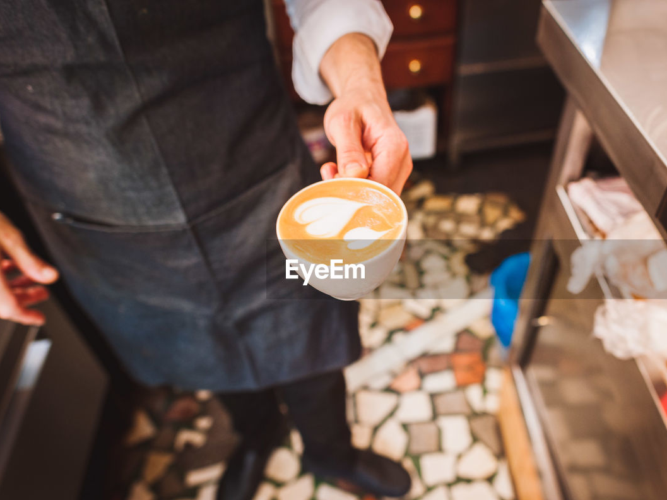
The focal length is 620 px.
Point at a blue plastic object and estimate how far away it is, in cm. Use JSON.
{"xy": [508, 294], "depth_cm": 146.0}
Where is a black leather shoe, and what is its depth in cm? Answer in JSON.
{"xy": [366, 473], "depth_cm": 119.7}
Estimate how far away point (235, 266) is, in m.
0.833
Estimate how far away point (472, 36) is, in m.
1.668
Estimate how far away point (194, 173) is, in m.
0.761
